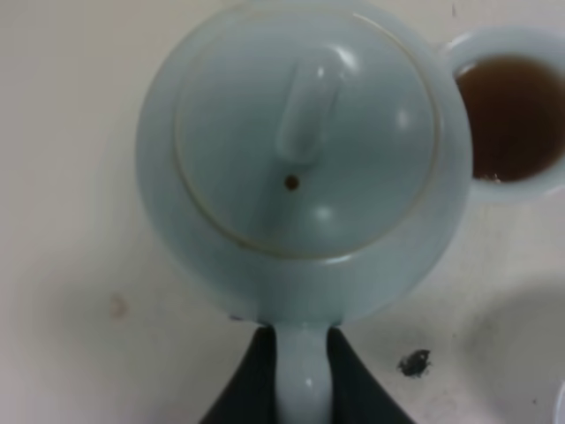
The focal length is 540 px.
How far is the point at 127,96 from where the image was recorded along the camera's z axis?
0.265 meters

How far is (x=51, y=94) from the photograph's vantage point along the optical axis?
28.2cm

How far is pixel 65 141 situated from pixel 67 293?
76 millimetres

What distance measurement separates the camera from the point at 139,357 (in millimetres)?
235

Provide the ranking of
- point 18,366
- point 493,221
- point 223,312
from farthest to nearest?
1. point 18,366
2. point 223,312
3. point 493,221

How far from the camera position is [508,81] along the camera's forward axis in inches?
7.12

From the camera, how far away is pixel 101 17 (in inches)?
11.03

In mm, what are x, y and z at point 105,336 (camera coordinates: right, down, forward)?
(-79, 57, 243)

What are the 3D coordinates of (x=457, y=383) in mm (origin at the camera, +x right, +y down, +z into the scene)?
(63, 62, 193)

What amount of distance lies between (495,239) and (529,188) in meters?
0.030

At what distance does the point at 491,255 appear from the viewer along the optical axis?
198mm

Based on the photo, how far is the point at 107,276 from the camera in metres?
0.249

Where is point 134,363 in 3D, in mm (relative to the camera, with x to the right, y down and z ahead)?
(-64, 67, 235)

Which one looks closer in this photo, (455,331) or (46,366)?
(455,331)

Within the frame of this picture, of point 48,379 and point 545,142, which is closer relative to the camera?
point 545,142

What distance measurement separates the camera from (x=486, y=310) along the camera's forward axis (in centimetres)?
19.5

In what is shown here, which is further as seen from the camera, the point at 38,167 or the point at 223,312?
the point at 38,167

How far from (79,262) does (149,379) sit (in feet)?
0.215

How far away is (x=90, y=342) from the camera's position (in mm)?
245

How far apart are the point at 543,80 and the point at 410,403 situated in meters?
0.120

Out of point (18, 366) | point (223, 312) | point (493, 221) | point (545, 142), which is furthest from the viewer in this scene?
point (18, 366)

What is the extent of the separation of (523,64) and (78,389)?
0.221 metres

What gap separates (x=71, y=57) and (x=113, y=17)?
31 mm
